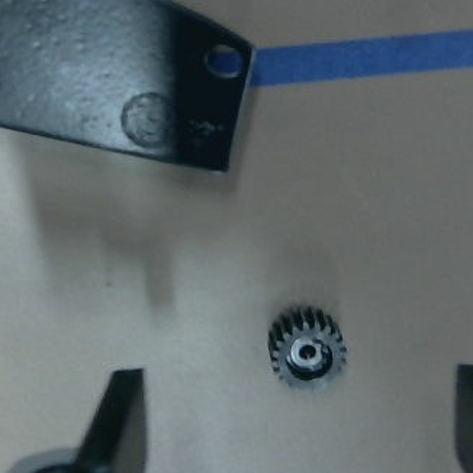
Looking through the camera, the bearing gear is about 19 cm away.
